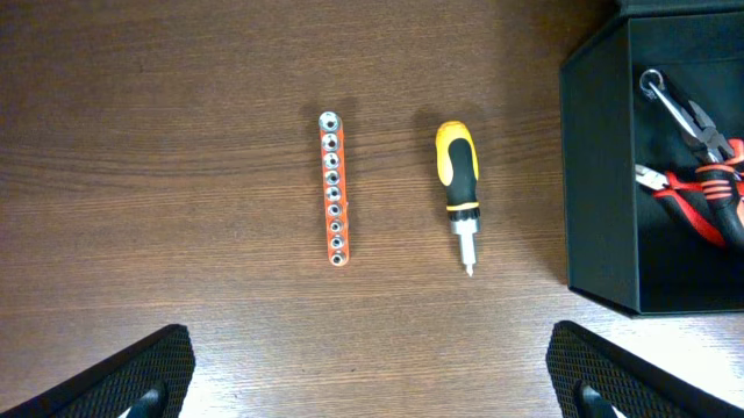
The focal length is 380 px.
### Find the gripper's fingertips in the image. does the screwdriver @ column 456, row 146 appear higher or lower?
Higher.

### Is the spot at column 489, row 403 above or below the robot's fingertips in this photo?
Below.

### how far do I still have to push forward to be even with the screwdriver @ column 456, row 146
19.7 centimetres.

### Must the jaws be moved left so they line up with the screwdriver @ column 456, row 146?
Nope.

